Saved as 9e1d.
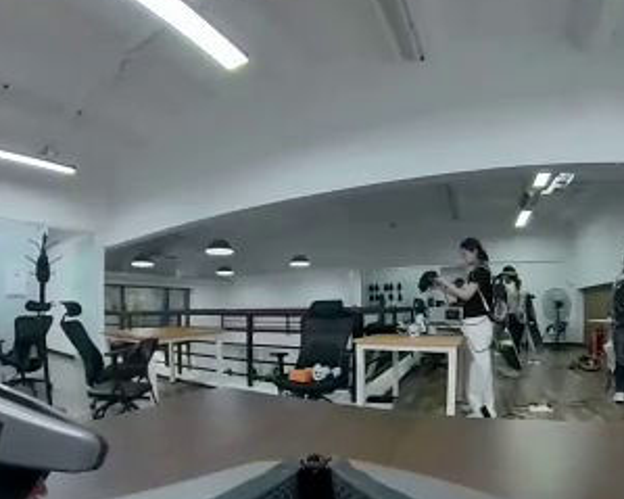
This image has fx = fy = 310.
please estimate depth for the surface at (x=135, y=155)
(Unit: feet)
The surface at (x=135, y=155) sits about 16.2 ft away.
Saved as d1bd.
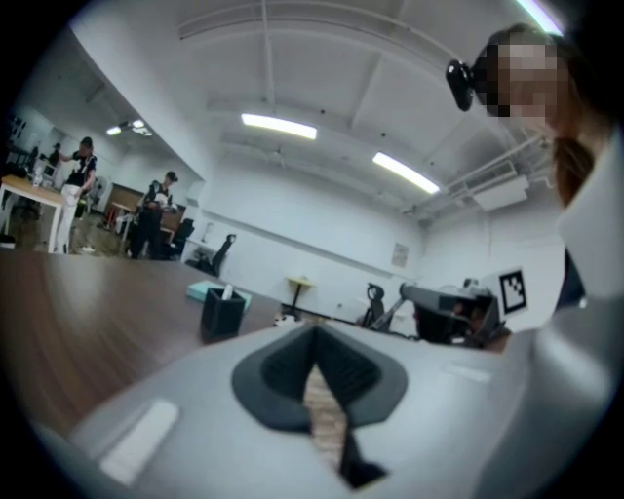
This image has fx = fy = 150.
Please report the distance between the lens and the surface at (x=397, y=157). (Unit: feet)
Looks like 6.7 ft.
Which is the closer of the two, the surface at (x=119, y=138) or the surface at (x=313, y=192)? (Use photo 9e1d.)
The surface at (x=313, y=192) is nearer the lens.
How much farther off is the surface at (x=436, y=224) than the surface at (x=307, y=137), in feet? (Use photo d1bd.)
Roughly 2.5 ft.
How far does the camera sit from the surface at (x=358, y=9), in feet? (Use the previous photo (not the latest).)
About 8.0 ft.
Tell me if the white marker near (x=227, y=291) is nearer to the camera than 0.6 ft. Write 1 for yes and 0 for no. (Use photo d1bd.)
0
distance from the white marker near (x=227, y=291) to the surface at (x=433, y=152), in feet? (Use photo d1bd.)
Estimated: 10.5 ft.
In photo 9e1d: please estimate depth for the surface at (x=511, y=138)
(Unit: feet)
7.9 ft, roughly.
